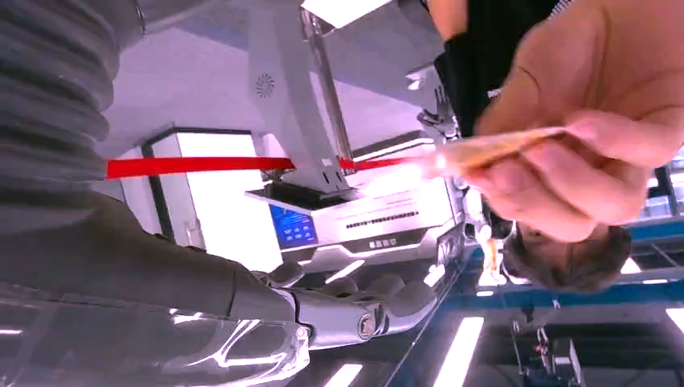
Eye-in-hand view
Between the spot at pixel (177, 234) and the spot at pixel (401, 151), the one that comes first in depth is the spot at pixel (177, 234).
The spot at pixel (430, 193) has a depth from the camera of 8.23 metres.
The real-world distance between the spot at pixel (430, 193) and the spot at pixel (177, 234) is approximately 6.14 metres.
